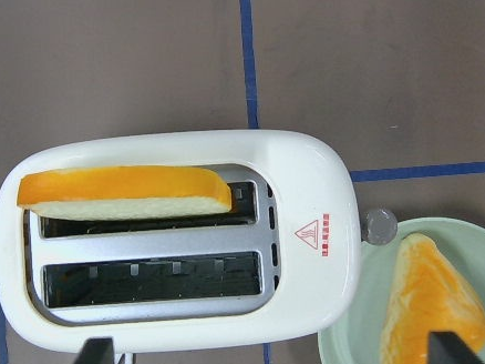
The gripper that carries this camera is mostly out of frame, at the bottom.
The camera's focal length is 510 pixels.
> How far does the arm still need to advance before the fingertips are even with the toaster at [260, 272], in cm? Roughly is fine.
The toaster at [260, 272]: 15 centimetres.
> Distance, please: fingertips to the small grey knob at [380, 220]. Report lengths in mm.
I'd put it at 185 millimetres.
